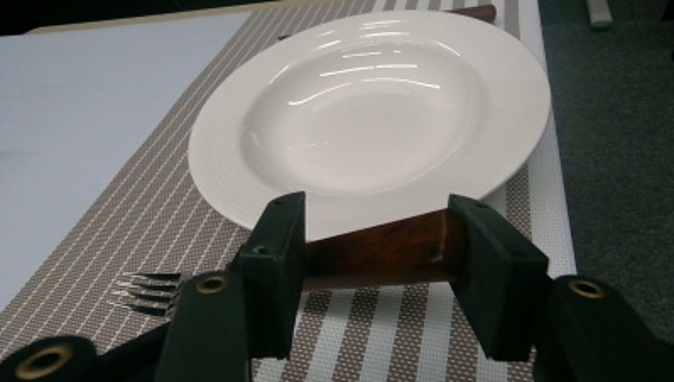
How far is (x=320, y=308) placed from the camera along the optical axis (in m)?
0.179

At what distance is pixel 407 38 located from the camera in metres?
0.267

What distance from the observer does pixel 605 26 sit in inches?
59.50

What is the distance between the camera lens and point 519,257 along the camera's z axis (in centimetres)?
7.0

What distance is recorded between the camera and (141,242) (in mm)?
233

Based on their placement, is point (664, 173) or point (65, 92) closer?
point (65, 92)

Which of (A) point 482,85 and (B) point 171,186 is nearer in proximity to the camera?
(A) point 482,85

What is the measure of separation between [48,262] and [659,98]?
1630mm

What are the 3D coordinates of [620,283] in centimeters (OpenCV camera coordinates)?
(68.5, 22.2, 87.4)

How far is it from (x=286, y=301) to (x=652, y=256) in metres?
1.145

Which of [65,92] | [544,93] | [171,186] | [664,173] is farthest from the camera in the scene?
[664,173]

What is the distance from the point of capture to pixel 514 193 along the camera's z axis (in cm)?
19.9

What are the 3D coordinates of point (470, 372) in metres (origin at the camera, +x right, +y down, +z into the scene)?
(0.054, 0.073, 0.146)

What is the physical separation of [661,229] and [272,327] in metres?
1.206

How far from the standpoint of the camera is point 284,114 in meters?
0.269

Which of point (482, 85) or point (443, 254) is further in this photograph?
point (482, 85)

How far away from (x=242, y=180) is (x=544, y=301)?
16.5cm

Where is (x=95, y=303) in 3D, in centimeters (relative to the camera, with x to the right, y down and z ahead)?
(-13.8, 6.4, 20.9)

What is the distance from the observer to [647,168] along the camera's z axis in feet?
3.457

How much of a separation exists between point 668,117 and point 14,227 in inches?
62.43

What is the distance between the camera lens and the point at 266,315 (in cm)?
7.5

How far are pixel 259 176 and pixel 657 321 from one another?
1003 millimetres

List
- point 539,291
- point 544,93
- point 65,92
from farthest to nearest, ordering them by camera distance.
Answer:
point 65,92
point 544,93
point 539,291
